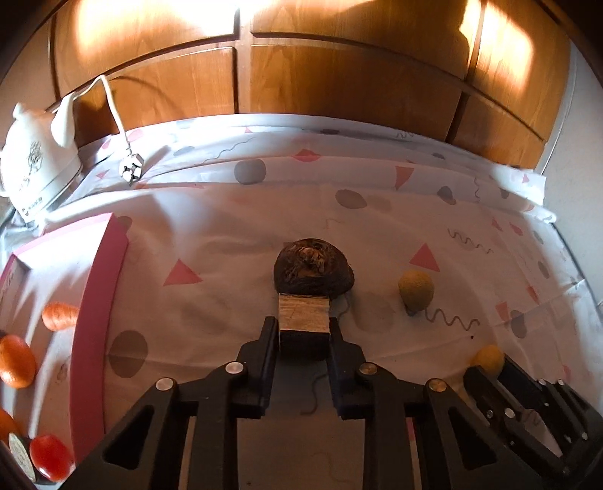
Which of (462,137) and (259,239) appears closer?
(259,239)

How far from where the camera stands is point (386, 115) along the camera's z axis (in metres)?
0.313

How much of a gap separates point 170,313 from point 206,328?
2.7cm

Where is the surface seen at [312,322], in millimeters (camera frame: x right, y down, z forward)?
(6, 27, 102)

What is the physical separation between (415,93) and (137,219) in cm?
43.4

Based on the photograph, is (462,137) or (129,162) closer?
(129,162)

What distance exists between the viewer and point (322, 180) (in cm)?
21.8

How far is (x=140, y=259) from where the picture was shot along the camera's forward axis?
0.145m

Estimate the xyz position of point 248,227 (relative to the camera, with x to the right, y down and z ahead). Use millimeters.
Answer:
(-39, -27, 176)

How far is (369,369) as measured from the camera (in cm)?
7.6

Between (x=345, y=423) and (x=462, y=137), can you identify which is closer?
(x=345, y=423)

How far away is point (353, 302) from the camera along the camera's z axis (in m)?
0.146

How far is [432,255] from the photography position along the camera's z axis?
0.179 meters

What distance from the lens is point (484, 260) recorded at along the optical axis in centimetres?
18.4

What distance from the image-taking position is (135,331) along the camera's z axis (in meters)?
0.111

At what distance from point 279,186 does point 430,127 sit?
33.3 cm

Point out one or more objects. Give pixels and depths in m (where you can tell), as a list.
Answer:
- white kettle (36, 166)
- dark brown round fruit (313, 268): 0.132 m
- pink tray (96, 324)
- carrot (60, 316)

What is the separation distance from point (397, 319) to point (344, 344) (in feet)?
0.210
